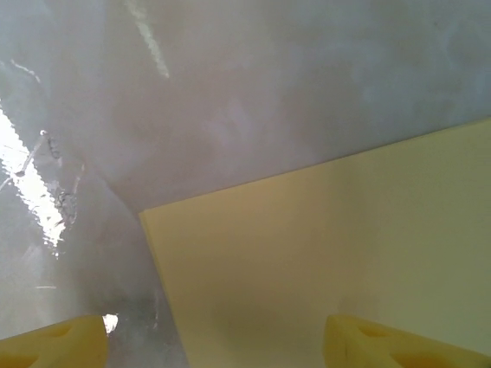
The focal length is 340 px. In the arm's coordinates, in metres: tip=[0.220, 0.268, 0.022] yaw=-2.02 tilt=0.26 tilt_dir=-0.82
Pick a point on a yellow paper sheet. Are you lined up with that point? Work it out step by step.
Yellow paper sheet: at (376, 234)
Where the gripper would land: (211, 304)
Error right in the picture ≈ 0.052 m
Error up in the picture ≈ 0.022 m
Picture right, in the arm's axes = (cos(yaw), sin(yaw)) = (cos(-2.02), sin(-2.02)) = (-0.434, -0.901)
Picture up, in the arm's axes = (-sin(yaw), cos(yaw)) = (0.901, -0.434)
Move = error right · picture right + error up · picture up = 0.052 · (-0.434, -0.901) + 0.022 · (0.901, -0.434) = (-0.003, -0.056) m
New position = tip + move = (0.220, 0.268) + (-0.003, -0.056) = (0.217, 0.212) m
Length of the move = √((-0.003)² + (-0.056)²) = 0.056 m
Lined up (within 0.02 m)? 0.056 ≥ 0.02, so no
